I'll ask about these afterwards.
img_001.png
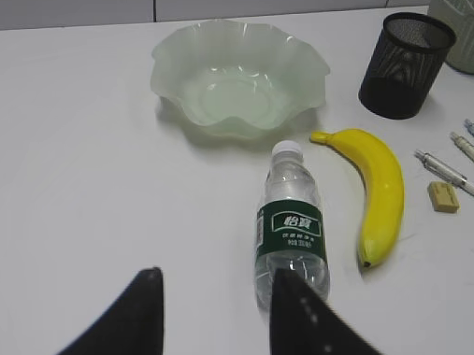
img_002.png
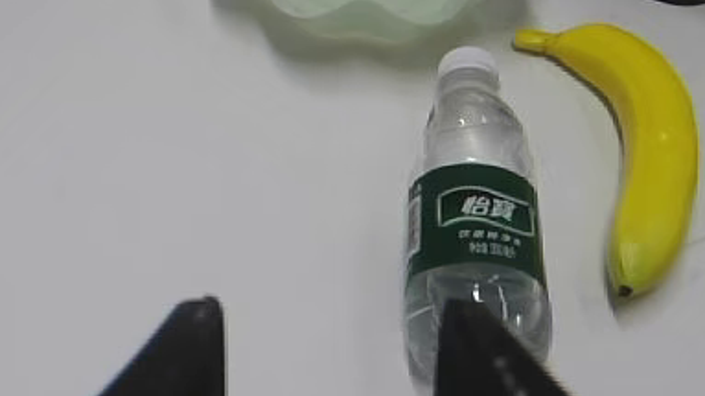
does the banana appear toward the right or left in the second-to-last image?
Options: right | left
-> right
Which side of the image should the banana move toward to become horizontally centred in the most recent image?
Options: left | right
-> left
